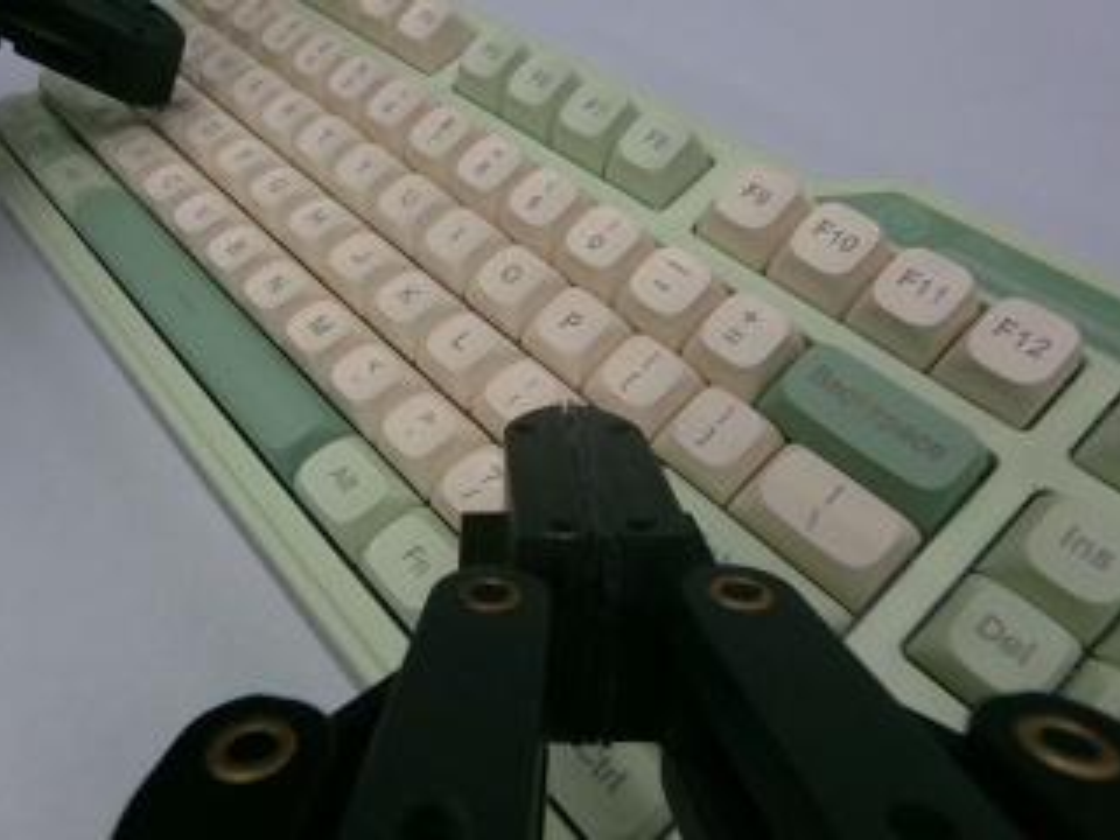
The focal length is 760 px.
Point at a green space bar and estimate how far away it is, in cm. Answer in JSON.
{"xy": [257, 383], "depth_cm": 16.7}
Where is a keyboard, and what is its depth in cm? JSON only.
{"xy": [414, 236], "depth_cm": 18.2}
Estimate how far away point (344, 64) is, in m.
0.214
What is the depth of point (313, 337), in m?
0.169
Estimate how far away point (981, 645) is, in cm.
11.4
